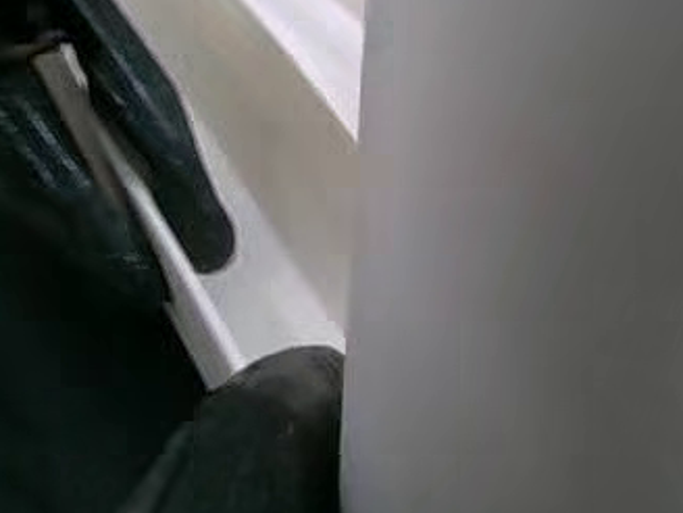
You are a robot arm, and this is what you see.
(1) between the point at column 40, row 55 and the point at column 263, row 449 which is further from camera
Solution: The point at column 40, row 55.
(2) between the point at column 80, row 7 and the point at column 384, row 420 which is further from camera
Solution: The point at column 80, row 7.
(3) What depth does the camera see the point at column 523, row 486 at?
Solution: 6.0 cm.
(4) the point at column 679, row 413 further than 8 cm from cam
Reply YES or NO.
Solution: NO.
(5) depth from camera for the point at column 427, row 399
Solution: 6.0 cm.
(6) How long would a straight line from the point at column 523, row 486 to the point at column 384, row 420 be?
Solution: 1.2 cm.
